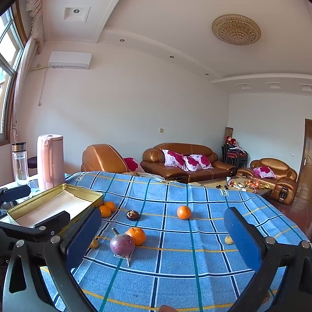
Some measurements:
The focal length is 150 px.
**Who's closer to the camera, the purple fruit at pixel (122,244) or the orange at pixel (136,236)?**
the purple fruit

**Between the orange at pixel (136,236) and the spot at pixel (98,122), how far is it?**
2.54 m

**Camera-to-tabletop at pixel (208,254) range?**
0.27 m

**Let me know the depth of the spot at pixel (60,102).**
2.05 m

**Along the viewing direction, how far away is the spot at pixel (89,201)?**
0.47 m

